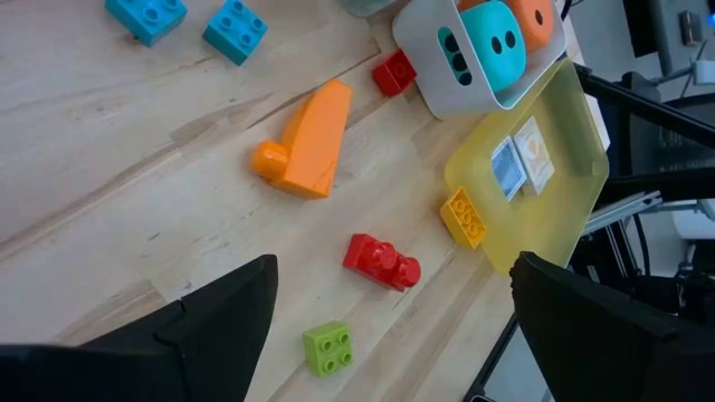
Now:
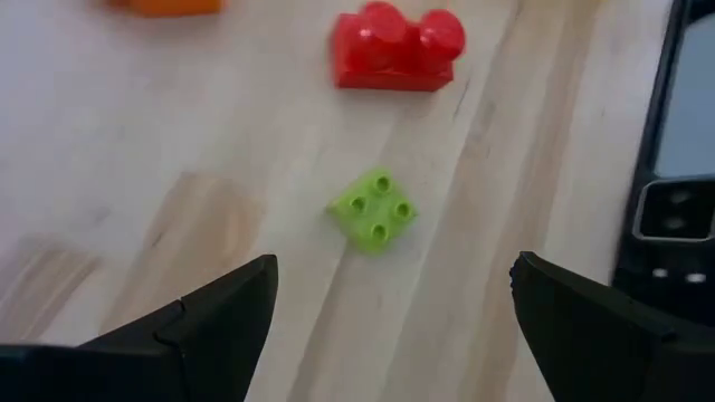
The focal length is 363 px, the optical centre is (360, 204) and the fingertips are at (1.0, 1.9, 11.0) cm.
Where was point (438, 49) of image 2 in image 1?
[404, 277]
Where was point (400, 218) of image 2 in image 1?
[343, 362]
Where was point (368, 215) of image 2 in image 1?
[328, 353]
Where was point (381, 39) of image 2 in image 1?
[381, 263]
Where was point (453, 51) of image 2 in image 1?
[410, 283]
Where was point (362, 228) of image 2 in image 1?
[322, 359]
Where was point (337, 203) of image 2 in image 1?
[315, 338]
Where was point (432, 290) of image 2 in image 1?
out of view
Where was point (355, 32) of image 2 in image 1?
[370, 252]
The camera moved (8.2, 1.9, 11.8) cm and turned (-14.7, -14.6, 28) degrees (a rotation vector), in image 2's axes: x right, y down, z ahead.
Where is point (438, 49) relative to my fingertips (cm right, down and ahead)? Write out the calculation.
In image 1: (404, 277)
Lens distortion: small
Without the rotation = (404, 277) rotated by (14.7, 14.6, -28) degrees = (508, 134)
Parallax in y = 134 - 49 = 85 px
Pixels from centre = 134 - 204 = -70 px
Depth = (focal length · move down - pixels from centre · move ahead) / parallax = (363 · 1.9 - (-70) · 11.8) / 85 = (689.7 - (-826)) / 85 = 1515.7 / 85 = 17.8 cm
Right of the camera = (x - centre x) · depth / focal length = (438 - 360) · 17.8 / 363 = 3.8 cm
Down from the camera = (y - centre y) · depth / focal length = (49 - 204) · 17.8 / 363 = -7.6 cm
From the fingertips = (right, down, depth) - fingertips = (3.8, -7.6, 17.8) - (1.0, 1.9, 11.0) = (2.8, -9.5, 6.8) cm
Is that point where the fingertips would close? no
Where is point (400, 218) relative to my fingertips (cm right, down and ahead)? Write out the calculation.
In image 1: (343, 362)
Lens distortion: small
Without the rotation = (343, 362) rotated by (14.7, 14.6, -28) degrees = (484, 236)
Parallax in x = 484 - 400 = 84 px
Pixels from centre = 484 - 360 = 124 px
Depth = (focal length · move right - pixels from centre · move ahead) / parallax = (363 · 8.2 - 124 · 11.8) / 84 = (2976.6 - 1463.2) / 84 = 1513.4 / 84 = 18.0 cm
Right of the camera = (x - centre x) · depth / focal length = (400 - 360) · 18.0 / 363 = 2.0 cm
Down from the camera = (y - centre y) · depth / focal length = (218 - 204) · 18.0 / 363 = 0.7 cm
From the fingertips = (right, down, depth) - fingertips = (2.0, 0.7, 18.0) - (1.0, 1.9, 11.0) = (1.0, -1.2, 7.0) cm
Is that point where the fingertips would close? no
